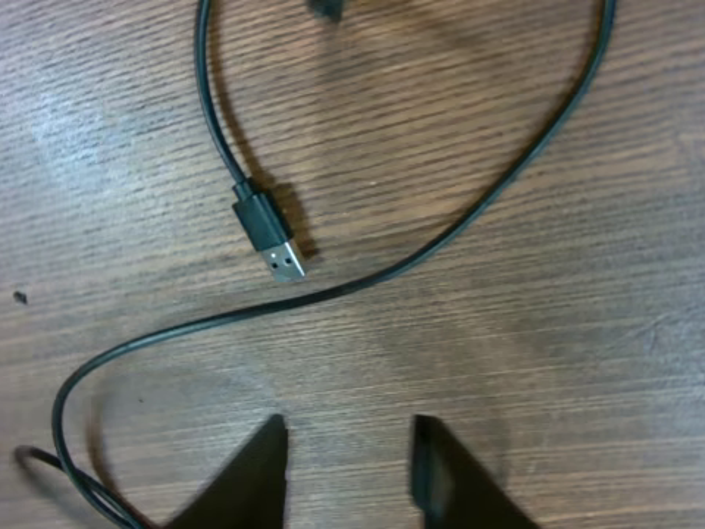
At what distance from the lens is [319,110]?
0.142 m

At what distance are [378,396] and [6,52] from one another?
0.164 metres

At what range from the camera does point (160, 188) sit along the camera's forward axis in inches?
6.13

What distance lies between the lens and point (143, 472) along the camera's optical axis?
0.644ft

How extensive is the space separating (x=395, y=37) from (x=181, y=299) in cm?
11.0

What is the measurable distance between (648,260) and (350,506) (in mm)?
140

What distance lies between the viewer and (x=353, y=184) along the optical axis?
147mm

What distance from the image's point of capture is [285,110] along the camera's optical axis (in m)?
0.143

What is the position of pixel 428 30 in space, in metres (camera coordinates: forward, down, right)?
(0.131, -0.065, 0.021)

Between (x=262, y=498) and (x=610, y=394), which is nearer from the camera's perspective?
(x=262, y=498)

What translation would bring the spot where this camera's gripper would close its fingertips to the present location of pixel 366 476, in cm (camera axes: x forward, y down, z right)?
(8.8, 4.7, 0.5)

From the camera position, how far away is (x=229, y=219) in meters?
0.156

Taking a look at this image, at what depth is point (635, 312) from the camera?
14.9 centimetres

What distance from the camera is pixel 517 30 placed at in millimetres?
129

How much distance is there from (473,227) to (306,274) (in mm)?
56

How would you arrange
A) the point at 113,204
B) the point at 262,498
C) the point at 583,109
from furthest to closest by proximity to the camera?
the point at 113,204 > the point at 583,109 > the point at 262,498

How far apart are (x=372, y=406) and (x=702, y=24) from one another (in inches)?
5.93

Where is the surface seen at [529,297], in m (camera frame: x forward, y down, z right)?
(0.152, 0.011, 0.057)

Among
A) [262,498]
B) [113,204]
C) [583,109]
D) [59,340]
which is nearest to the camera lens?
[262,498]

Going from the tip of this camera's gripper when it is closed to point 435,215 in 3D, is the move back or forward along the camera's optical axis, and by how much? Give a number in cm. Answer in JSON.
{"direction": "forward", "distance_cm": 5.2}

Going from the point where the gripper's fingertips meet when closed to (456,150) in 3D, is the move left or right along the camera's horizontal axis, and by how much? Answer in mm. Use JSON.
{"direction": "right", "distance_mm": 30}

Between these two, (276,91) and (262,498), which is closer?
(262,498)

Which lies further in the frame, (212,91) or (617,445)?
(617,445)

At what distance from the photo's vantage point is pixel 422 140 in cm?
14.1

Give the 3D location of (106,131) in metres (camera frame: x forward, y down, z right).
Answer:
(0.152, -0.043, -0.079)

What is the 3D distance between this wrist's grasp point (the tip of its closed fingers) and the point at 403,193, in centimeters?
7.8

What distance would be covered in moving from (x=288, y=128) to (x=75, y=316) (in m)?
0.107
